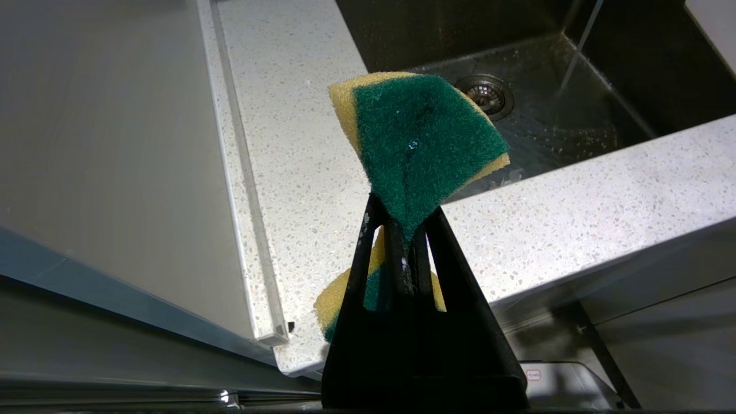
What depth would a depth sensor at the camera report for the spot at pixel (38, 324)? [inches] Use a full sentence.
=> From the lens, the spot at pixel (38, 324) is about 5 in away.
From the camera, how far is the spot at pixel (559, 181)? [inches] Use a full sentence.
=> The distance between the camera and the spot at pixel (559, 181) comes out to 14 in.
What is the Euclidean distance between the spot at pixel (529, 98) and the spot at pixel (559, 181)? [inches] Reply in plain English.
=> Straight-line distance, the spot at pixel (529, 98) to the spot at pixel (559, 181): 17 in.
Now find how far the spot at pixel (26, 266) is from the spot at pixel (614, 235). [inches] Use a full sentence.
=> The spot at pixel (26, 266) lies at a distance from the spot at pixel (614, 235) of about 16 in.
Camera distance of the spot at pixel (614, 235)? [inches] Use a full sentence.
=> The range from the camera to the spot at pixel (614, 235) is 13 in.
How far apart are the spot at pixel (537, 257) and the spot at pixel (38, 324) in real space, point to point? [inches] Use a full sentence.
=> The real-world distance between the spot at pixel (537, 257) and the spot at pixel (38, 324) is approximately 13 in.
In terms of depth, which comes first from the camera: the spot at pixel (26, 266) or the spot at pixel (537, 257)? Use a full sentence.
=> When the spot at pixel (26, 266) and the spot at pixel (537, 257) are compared by distance to the camera, the closer is the spot at pixel (26, 266).
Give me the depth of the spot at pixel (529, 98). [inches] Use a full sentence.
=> The range from the camera to the spot at pixel (529, 98) is 28 in.
